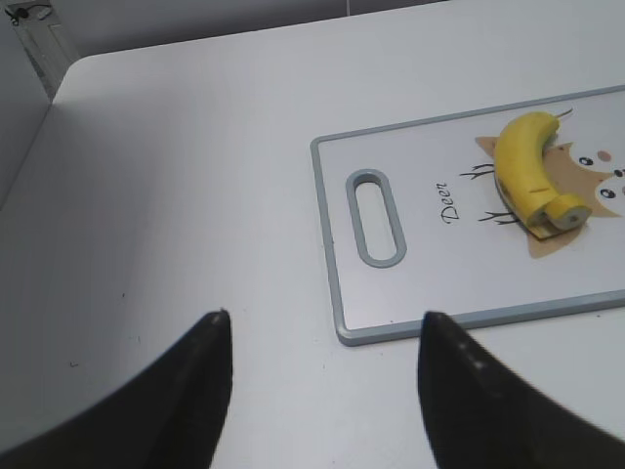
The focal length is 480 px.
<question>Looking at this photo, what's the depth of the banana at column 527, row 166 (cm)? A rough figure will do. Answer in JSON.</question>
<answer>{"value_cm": 40}</answer>
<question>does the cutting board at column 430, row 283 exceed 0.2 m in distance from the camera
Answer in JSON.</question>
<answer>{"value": true}</answer>
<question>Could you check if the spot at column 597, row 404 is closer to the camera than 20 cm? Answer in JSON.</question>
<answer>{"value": false}</answer>
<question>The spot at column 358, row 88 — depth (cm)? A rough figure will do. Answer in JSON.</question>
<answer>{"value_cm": 54}</answer>
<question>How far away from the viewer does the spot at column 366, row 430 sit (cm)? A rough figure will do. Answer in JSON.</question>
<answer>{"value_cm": 31}</answer>
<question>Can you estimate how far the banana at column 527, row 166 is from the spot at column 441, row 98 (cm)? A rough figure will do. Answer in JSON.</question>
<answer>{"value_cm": 15}</answer>
